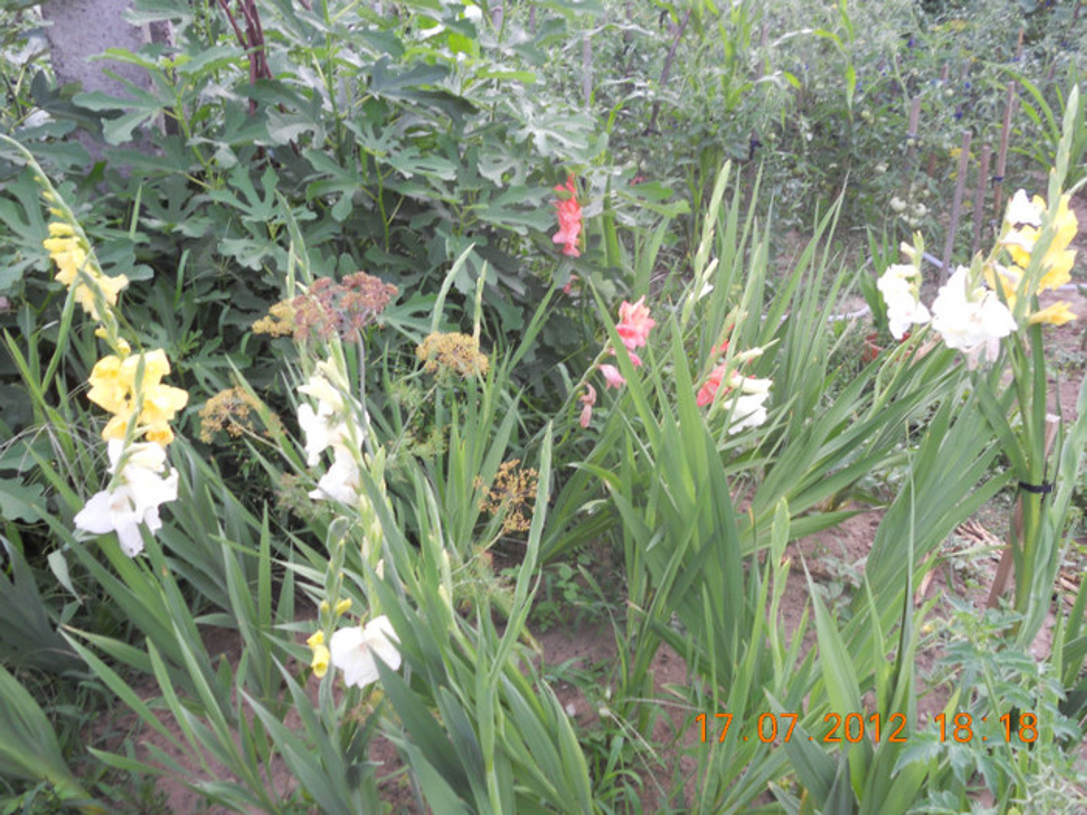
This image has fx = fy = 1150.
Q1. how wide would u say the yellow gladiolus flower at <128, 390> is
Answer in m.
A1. 0.11

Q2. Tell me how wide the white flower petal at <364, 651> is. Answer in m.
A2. 0.08

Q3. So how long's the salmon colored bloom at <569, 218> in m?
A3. 0.16

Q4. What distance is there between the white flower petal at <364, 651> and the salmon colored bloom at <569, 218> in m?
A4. 1.19

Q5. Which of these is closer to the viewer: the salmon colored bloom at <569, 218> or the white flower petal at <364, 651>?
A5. white flower petal

